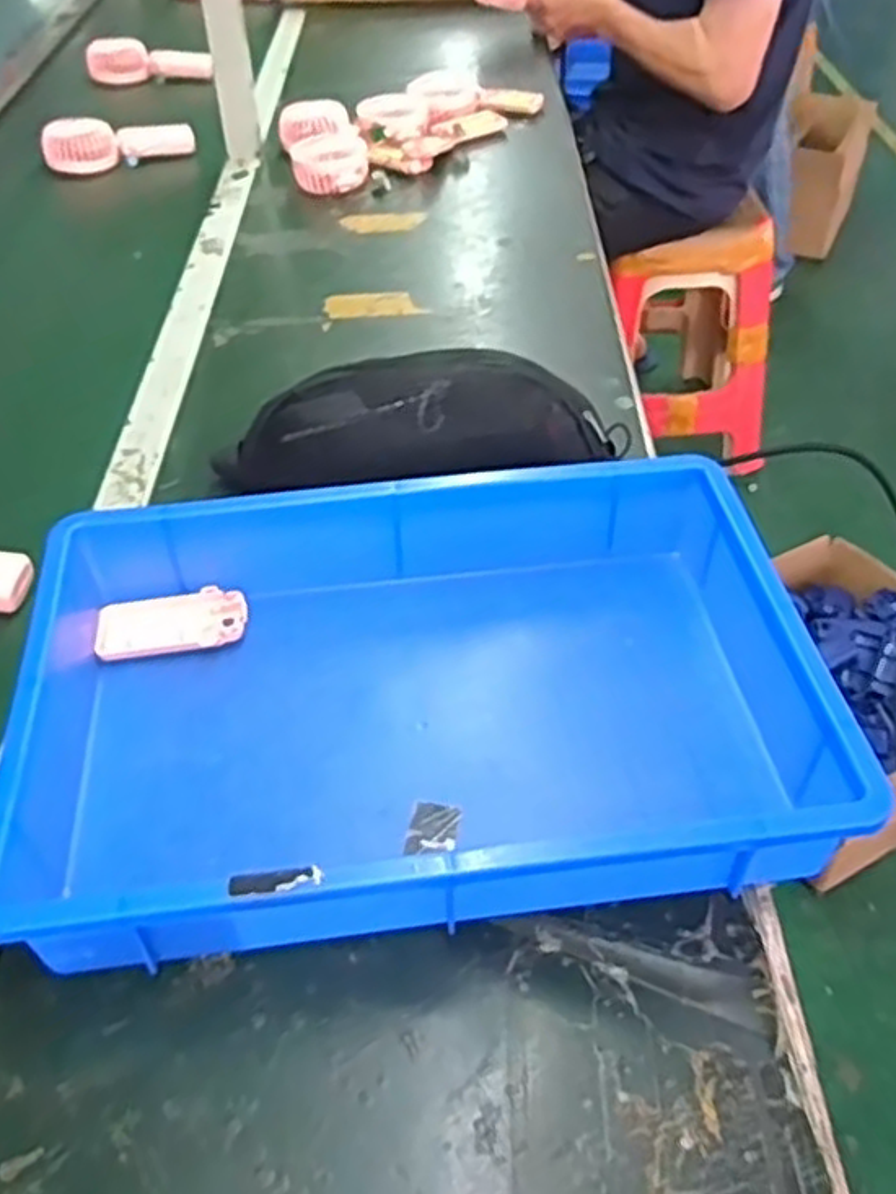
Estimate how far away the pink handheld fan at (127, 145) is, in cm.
124.0
